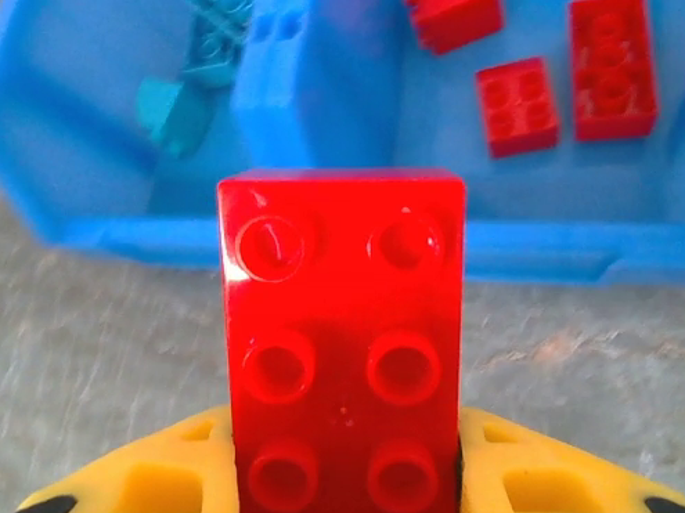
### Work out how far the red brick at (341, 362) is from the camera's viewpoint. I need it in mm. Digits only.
72

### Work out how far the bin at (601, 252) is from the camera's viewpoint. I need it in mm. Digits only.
181

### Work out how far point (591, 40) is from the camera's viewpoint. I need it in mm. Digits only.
237

